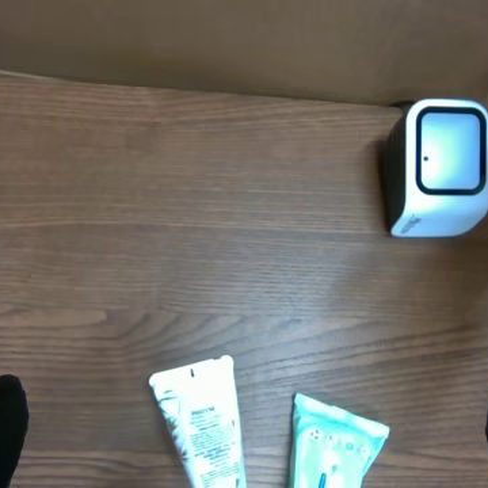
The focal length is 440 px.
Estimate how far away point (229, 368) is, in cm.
40.6
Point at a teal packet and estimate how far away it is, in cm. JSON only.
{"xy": [339, 439], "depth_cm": 38.7}
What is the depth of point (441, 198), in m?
0.420
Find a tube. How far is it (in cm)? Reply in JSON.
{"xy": [195, 387], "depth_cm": 38.5}
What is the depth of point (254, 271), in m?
0.448
